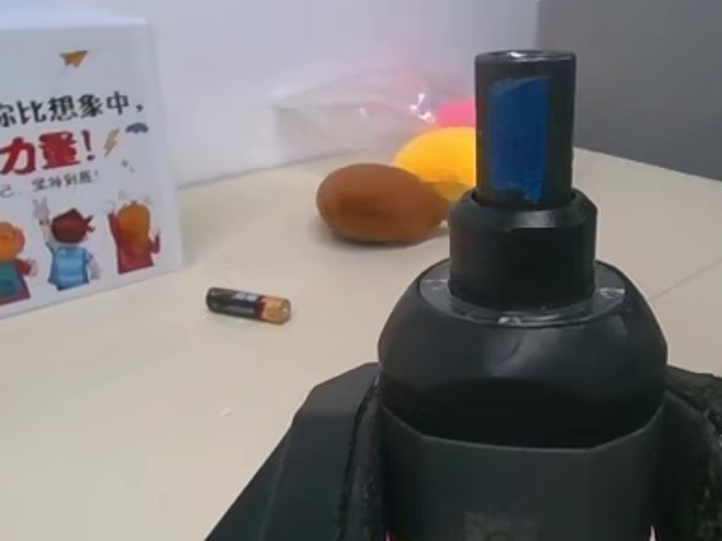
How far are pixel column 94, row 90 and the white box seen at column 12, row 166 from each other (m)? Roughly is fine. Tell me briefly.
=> Close to 0.06 metres.
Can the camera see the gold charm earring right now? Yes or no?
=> No
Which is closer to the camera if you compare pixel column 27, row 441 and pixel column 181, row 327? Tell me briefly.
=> Closer: pixel column 27, row 441
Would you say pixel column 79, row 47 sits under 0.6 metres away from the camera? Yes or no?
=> Yes
